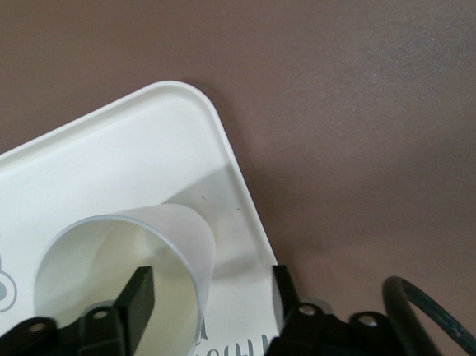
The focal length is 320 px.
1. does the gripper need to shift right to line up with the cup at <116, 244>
No.
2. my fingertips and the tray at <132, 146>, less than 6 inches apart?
Yes.
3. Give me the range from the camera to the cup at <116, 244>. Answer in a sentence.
The scene depth at the cup at <116, 244> is 7.4 inches.
